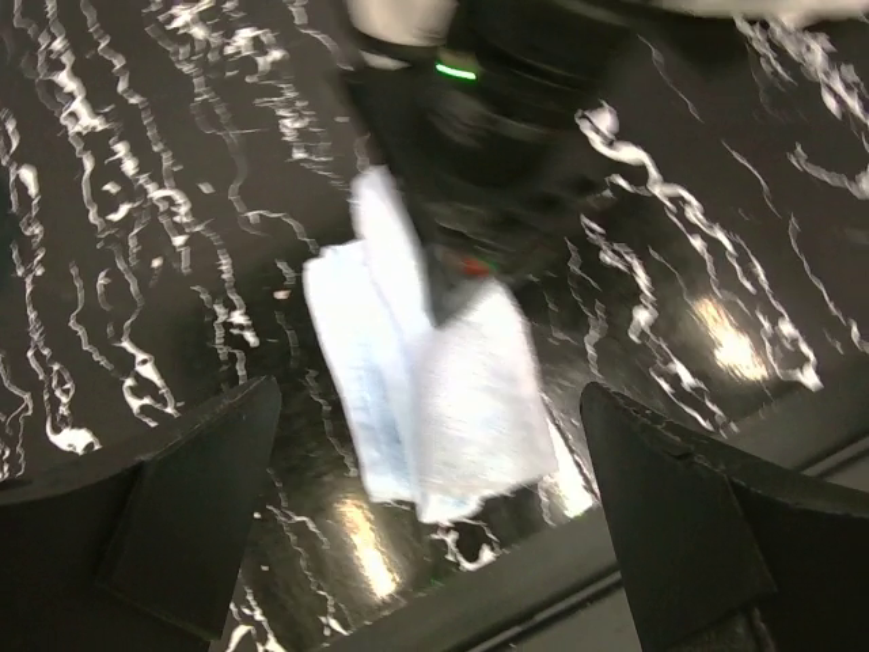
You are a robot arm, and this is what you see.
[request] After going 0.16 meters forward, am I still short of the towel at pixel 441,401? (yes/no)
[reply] No.
